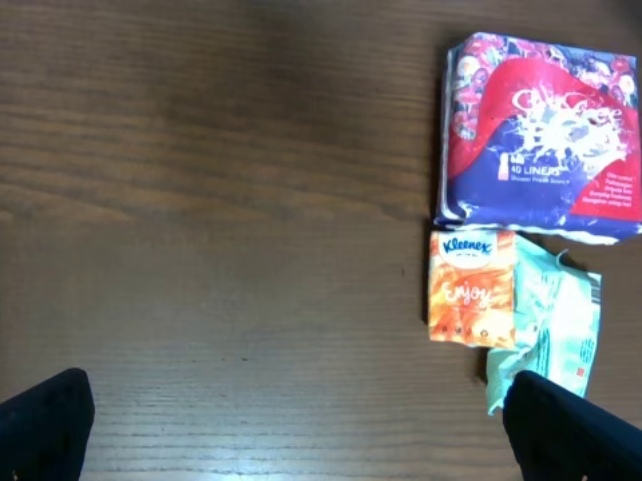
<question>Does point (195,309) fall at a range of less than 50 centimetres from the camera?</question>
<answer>yes</answer>
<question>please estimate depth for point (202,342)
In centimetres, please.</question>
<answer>28.1 centimetres</answer>
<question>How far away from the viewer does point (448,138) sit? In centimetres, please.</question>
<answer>28.7 centimetres</answer>
